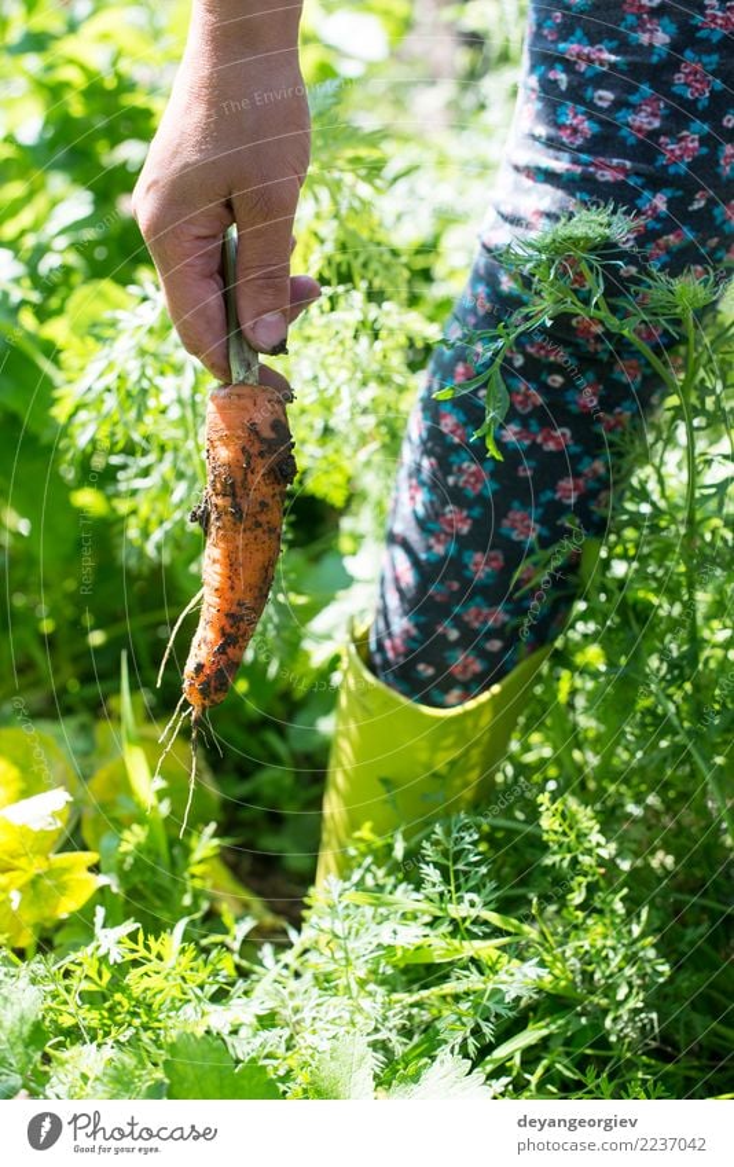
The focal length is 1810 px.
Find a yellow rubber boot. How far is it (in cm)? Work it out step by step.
Pixel: (410, 753)
Endpoints: (322, 825), (547, 652)
Apparent size = √((547 − 322)² + (825 − 652)²) = 284 px
Actual size ≈ 16.1 cm
Depth = focal length × actual size ÷ apparent size = 1810 × 16.1 ÷ 284 = 102.6 cm
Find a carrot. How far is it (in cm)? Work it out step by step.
Pixel: (234, 524)
Endpoints: (180, 833), (234, 231)
Apparent size = √((234 − 180)² + (833 − 231)²) = 604 px
Actual size ≈ 31.3 cm
Depth = focal length × actual size ÷ apparent size = 1810 × 31.3 ÷ 604 = 93.8 cm
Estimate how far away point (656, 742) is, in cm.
97.4
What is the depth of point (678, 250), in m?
0.91
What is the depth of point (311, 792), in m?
1.23
